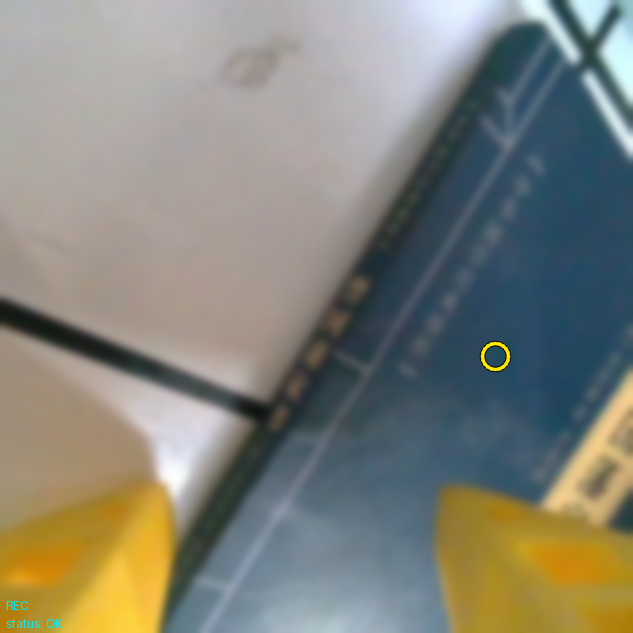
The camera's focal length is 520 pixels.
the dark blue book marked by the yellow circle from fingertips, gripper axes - Right by 4.2 cm / up by 1.5 cm / forward by 2.9 cm.
